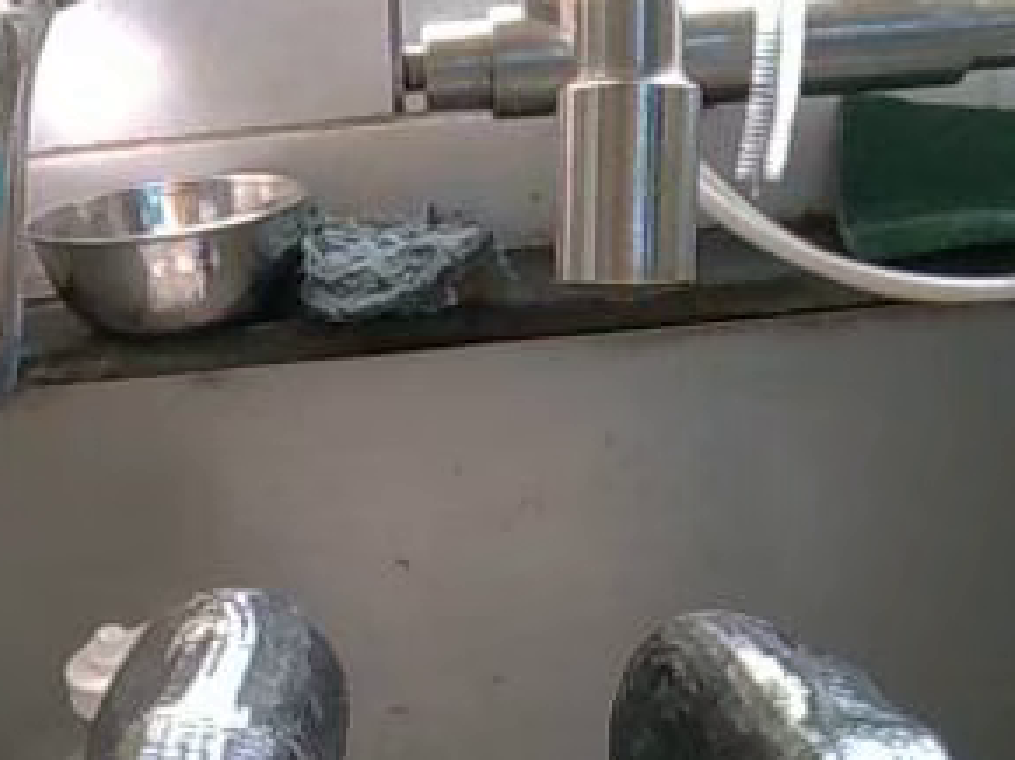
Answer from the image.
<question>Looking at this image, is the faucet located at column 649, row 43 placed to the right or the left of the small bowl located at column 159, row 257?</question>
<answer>right</answer>
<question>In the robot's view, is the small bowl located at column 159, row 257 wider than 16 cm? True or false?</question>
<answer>false</answer>
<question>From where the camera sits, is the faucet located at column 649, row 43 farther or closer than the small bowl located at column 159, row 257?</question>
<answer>closer</answer>
